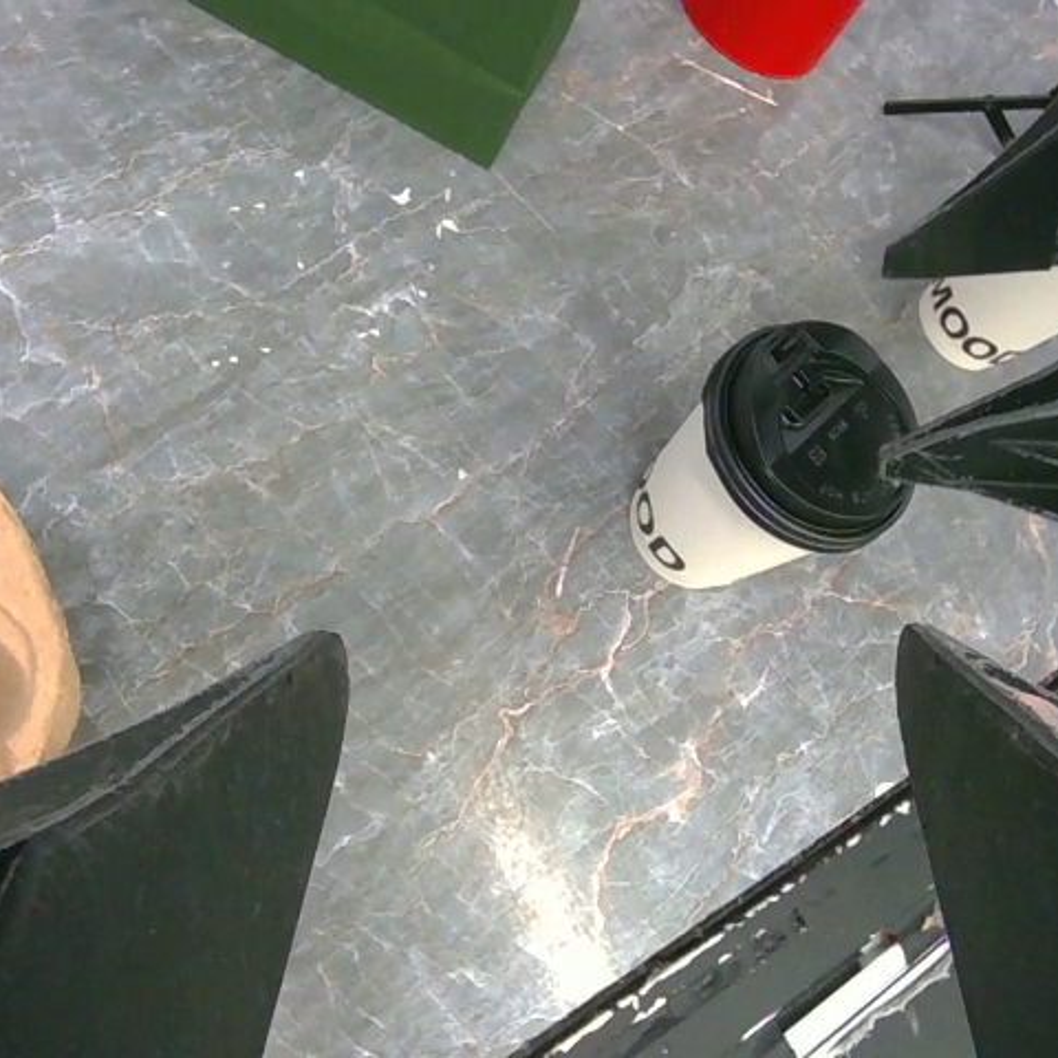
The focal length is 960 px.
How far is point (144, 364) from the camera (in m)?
0.375
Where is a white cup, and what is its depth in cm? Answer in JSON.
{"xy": [1001, 314], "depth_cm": 51.5}
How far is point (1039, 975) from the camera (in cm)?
9.7
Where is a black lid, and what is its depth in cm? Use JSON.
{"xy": [805, 397], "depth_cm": 34.5}
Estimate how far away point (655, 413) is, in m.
0.465
